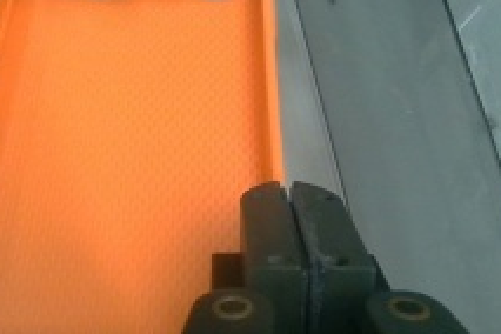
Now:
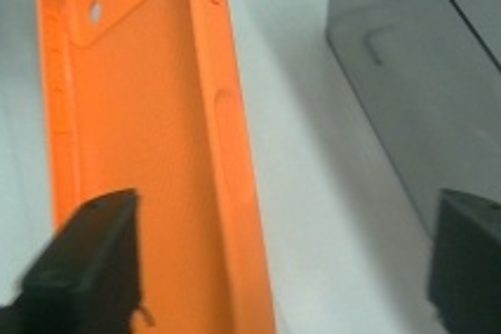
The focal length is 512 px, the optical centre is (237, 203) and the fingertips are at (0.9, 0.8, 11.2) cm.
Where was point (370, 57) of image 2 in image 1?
out of view
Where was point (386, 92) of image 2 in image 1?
[333, 36]
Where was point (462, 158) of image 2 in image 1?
[394, 123]
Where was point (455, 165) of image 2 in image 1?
[386, 128]
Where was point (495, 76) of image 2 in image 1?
[436, 46]
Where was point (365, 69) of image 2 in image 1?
[317, 4]
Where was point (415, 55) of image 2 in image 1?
[373, 5]
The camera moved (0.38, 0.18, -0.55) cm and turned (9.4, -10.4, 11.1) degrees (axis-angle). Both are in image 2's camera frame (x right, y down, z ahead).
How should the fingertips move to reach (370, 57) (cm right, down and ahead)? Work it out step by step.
Match in image 1: out of view, so can't triangulate
Depth ≈ 21.7 cm
Right of the camera = (x - centre x) · depth / focal length = (370 - 237) · 21.7 / 512 = 5.6 cm
Down from the camera = (y - centre y) · depth / focal length = (57 - 203) · 21.7 / 512 = -6.2 cm
Offset = (right, down, depth) - fingertips = (5.6, -6.2, 21.7) - (0.9, 0.8, 11.2) = (4.7, -7.0, 10.5) cm
Between the fingers? no
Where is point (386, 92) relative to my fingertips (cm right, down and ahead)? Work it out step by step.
Match in image 1: (333, 36)
Lens distortion: small
Corrected for the turn = (333, 36) rotated by (-9.4, 10.4, -11.1) degrees = (400, 95)
Disparity in x = 400 - 386 = 14 px
Pixels from centre = 400 - 237 = 163 px
Depth = (focal length · move right - pixels from centre · move ahead) / disparity = (512 · 0.38 - 163 · (-0.55)) / 14 = (194.56 - (-89.65)) / 14 = 284.21 / 14 = 20.3 cm
Right of the camera = (x - centre x) · depth / focal length = (386 - 237) · 20.3 / 512 = 5.9 cm
Down from the camera = (y - centre y) · depth / focal length = (92 - 203) · 20.3 / 512 = -4.4 cm
Offset = (right, down, depth) - fingertips = (5.9, -4.4, 20.3) - (0.9, 0.8, 11.2) = (5.0, -5.2, 9.1) cm
Between the fingers? no
